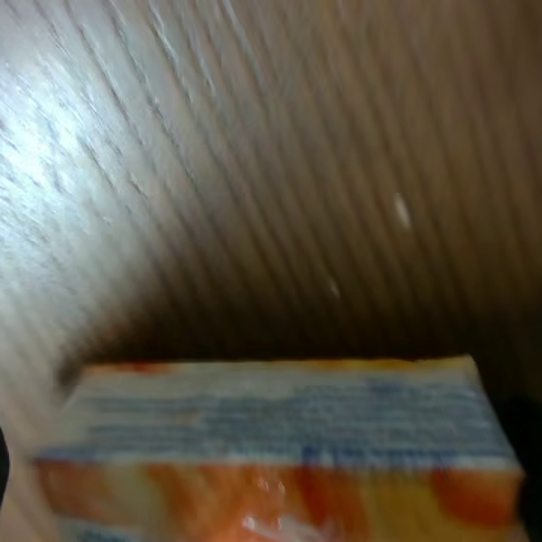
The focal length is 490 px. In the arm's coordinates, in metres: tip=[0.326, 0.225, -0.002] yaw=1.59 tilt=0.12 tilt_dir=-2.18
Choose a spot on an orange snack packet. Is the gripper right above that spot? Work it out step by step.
Orange snack packet: at (256, 450)
Where the gripper would land: (240, 448)
Offset right in the image ~ 0.004 m
Offset up in the image ~ 0.016 m
Image right, in the arm's axes = (cos(yaw), sin(yaw)) = (cos(1.59), sin(1.59)) = (-0.019, 1.000)
Image up, in the arm's axes = (-sin(yaw), cos(yaw)) = (-1.000, -0.019)
Move = offset right * image right + offset up * image up = 0.004 * (-0.019, 1.000) + 0.016 * (-1.000, -0.019) = (-0.016, 0.004) m
New position = tip + move = (0.326, 0.225) + (-0.016, 0.004) = (0.310, 0.229) m
Length of the move = sqrt((-0.016)**2 + 0.004**2) = 0.016 m
Lined up (within 0.02 m)? 0.016 < 0.02, so yes
